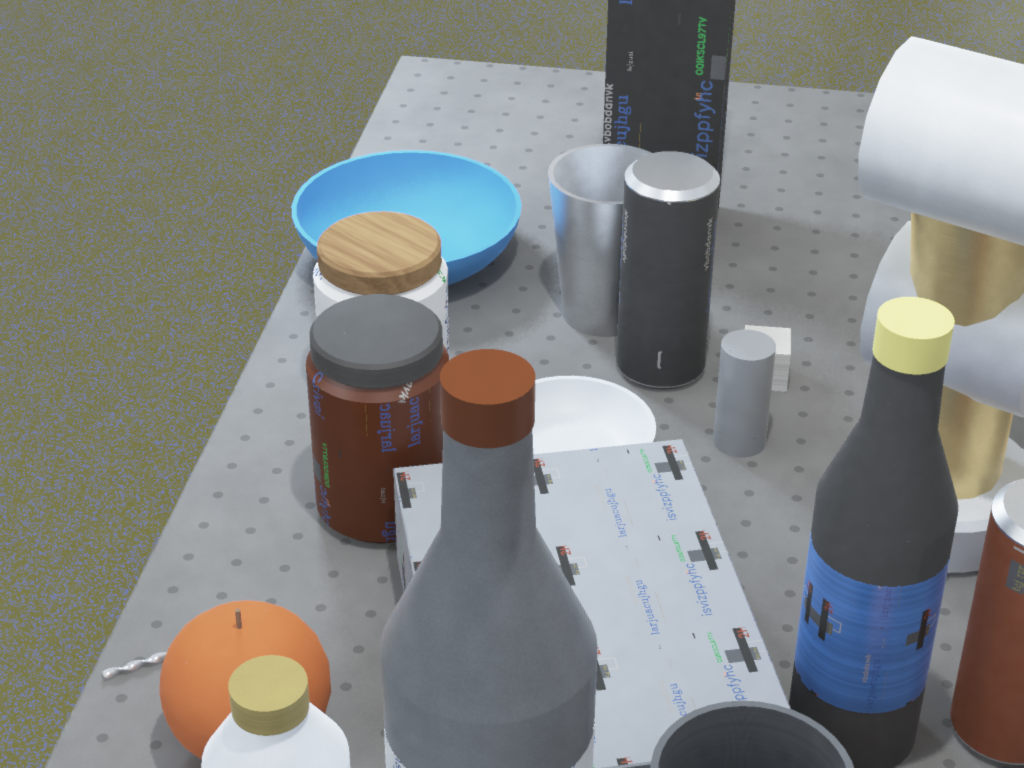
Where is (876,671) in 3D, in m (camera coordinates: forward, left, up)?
(0.802, -0.159, -0.125)

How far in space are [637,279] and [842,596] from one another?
0.306m

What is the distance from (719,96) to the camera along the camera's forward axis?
44.49 inches

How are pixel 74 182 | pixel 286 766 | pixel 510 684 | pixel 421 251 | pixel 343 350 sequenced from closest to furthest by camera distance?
pixel 510 684, pixel 286 766, pixel 343 350, pixel 421 251, pixel 74 182

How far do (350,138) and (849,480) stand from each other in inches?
95.63

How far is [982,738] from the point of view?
0.840 metres

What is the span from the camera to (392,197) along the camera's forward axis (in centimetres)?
123.4

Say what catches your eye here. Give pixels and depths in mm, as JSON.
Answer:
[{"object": "cup", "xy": [590, 232], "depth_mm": 1077}, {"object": "jar", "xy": [372, 407], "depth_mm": 911}]

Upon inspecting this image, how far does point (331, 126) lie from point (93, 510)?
3.444ft

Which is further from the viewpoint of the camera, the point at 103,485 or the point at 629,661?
the point at 103,485

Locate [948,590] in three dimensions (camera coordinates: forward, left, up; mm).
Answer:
(942, -224, -106)

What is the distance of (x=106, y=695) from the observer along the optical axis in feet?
2.885

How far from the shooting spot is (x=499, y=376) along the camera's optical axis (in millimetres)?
576

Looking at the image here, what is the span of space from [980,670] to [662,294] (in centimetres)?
30.7

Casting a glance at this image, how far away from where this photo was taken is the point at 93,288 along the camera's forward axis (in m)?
2.731

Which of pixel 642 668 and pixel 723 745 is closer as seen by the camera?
pixel 723 745

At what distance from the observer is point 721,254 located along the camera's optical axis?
1.206 metres

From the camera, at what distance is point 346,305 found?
3.096ft
